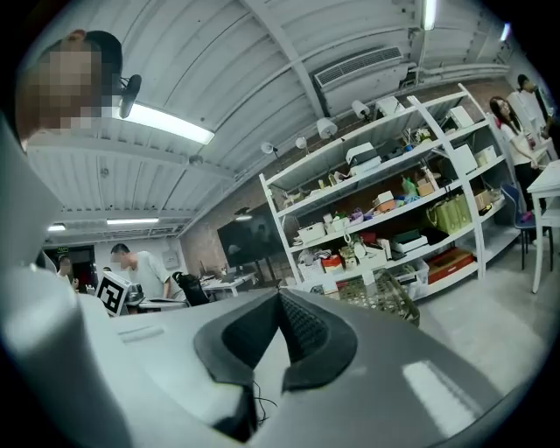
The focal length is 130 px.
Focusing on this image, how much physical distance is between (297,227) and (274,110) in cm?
176.9

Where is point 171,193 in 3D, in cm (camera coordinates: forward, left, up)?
(239.1, 237.4, 66.4)

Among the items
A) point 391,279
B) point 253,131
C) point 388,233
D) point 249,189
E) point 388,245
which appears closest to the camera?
point 391,279

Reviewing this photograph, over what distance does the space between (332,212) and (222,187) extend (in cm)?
222.9

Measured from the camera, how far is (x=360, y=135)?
1.035 m

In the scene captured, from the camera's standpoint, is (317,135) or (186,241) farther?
(186,241)

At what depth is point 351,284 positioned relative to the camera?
0.832m

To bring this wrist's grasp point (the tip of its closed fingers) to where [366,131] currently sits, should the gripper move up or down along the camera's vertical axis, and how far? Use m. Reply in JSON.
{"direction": "up", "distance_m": 0.946}

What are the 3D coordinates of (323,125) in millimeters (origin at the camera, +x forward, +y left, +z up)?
(1169, -455, 1039)

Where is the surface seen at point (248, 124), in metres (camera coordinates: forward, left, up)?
(1.649, 0.458, 1.461)

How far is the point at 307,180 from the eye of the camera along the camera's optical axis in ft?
6.064

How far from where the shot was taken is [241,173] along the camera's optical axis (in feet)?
7.858

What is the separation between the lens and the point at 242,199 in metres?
2.570

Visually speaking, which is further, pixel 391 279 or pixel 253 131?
pixel 253 131

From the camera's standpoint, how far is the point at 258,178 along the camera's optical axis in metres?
2.371

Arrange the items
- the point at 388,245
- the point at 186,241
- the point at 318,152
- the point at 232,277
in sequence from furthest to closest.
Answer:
the point at 186,241, the point at 232,277, the point at 318,152, the point at 388,245

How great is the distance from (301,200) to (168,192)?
9.109 feet

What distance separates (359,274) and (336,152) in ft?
4.154

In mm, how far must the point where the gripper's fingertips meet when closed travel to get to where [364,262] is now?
1198

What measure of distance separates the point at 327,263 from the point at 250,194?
1876 mm

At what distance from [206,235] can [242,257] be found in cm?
190.0

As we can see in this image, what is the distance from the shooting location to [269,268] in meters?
1.908

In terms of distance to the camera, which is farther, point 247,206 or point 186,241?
point 186,241

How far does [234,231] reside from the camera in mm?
1976

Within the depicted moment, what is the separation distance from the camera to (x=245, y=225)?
1876 mm

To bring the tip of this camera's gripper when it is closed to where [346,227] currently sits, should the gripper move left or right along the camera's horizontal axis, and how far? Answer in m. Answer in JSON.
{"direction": "right", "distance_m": 0.612}

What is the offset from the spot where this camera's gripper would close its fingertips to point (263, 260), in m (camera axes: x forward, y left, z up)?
(1.955, 0.254, -0.528)
